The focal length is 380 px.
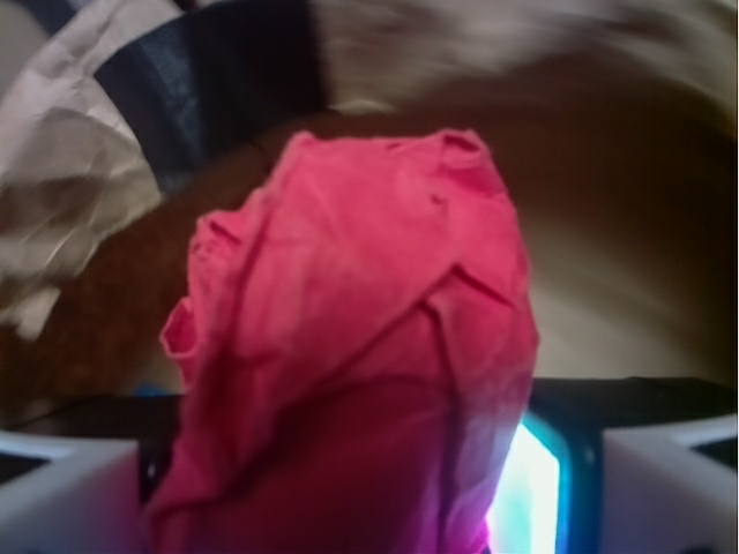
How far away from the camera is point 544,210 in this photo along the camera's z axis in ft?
0.379

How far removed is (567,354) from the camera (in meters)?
0.113

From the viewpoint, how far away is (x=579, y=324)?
0.370 feet
